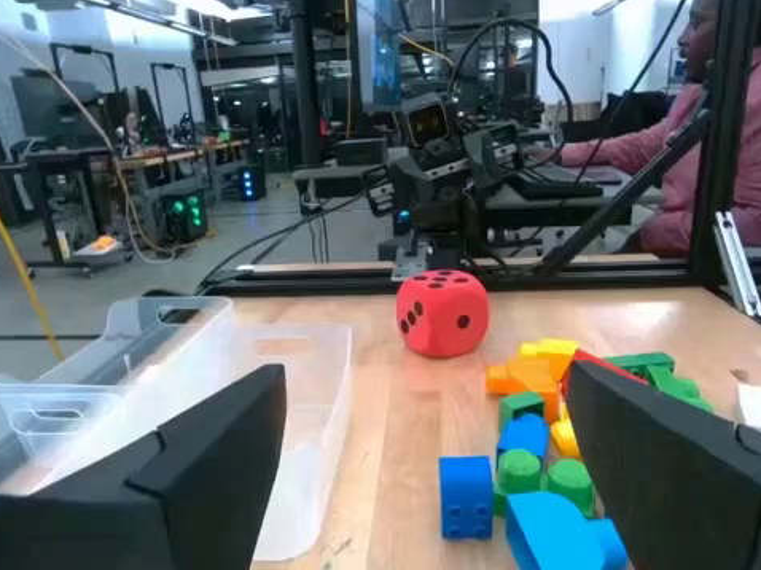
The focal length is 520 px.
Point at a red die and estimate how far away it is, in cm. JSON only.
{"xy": [443, 296], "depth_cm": 54.2}
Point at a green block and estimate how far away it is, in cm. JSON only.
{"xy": [518, 403], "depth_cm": 41.5}
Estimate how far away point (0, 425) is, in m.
0.38
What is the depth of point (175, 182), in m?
5.05
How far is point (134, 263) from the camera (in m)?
4.28
